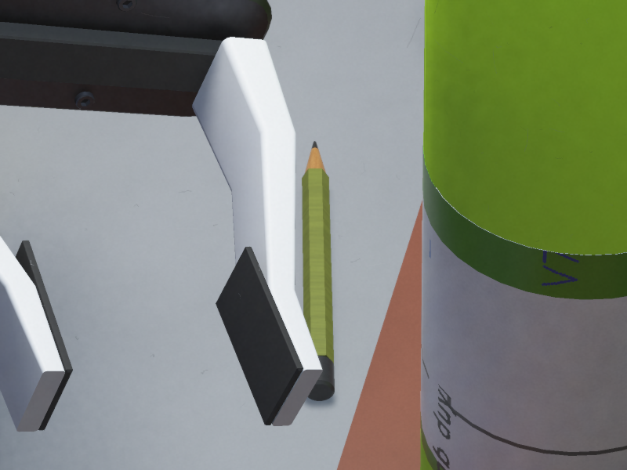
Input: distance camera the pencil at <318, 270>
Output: About 75 centimetres
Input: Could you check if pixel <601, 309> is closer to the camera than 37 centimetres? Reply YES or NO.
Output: NO
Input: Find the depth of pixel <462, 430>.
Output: About 60 centimetres
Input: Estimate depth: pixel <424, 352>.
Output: About 61 centimetres
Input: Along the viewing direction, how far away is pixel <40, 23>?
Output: About 49 centimetres
